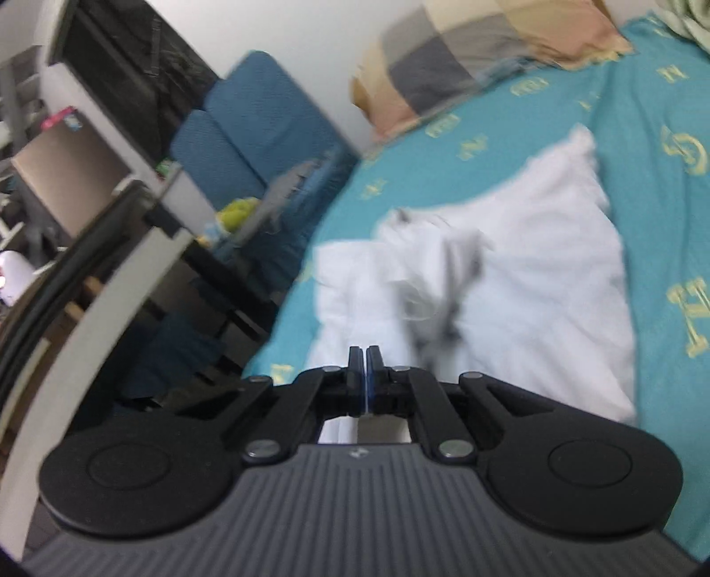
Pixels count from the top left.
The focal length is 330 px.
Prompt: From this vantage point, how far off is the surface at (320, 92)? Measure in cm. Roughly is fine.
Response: Maybe 104 cm.

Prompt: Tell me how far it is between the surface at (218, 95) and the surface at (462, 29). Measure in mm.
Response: They're about 922 mm apart.

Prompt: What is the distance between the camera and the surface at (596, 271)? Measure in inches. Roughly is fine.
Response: Depth: 6 in.

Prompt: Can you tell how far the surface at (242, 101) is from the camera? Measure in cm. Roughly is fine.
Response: About 106 cm from the camera.

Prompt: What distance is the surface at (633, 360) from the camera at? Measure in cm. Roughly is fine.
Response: The surface at (633, 360) sits about 12 cm away.

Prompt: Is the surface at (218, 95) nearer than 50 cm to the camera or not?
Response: No.

